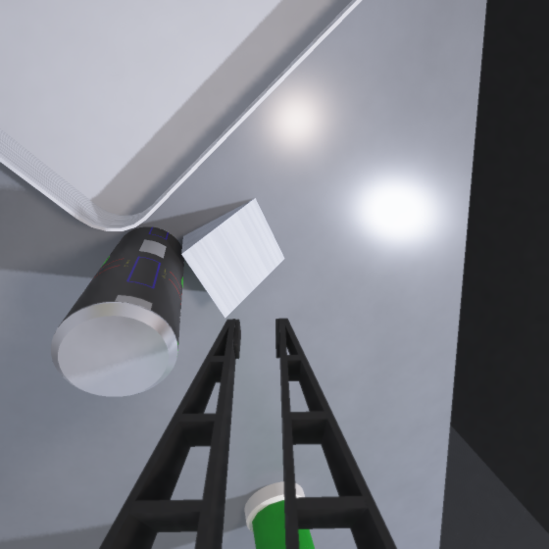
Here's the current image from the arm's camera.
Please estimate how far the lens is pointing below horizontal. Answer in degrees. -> 62
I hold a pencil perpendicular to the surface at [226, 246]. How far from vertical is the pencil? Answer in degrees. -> 33
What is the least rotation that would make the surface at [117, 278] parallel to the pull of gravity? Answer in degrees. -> 0
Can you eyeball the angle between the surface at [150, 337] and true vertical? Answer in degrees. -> 90
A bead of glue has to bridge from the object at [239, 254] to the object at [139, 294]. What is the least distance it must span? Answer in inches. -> 0.2
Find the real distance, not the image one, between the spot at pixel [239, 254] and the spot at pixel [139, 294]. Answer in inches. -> 4.6
